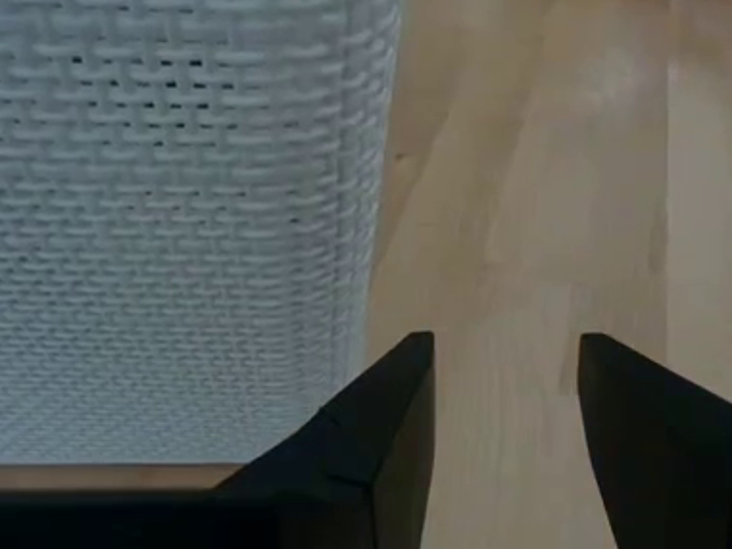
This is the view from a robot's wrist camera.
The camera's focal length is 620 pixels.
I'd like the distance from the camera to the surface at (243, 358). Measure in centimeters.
15.7cm
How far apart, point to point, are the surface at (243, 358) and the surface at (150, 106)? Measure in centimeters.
7.3cm
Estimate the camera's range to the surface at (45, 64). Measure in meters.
0.099m
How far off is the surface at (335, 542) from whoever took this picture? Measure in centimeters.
4.8cm
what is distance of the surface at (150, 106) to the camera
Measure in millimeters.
102mm
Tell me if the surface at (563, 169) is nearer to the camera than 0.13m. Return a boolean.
False
